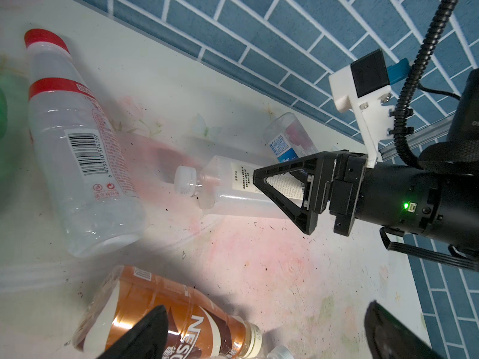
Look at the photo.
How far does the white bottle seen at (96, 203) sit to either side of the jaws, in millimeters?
129 mm left
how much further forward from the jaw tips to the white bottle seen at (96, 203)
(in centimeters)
7.8 cm
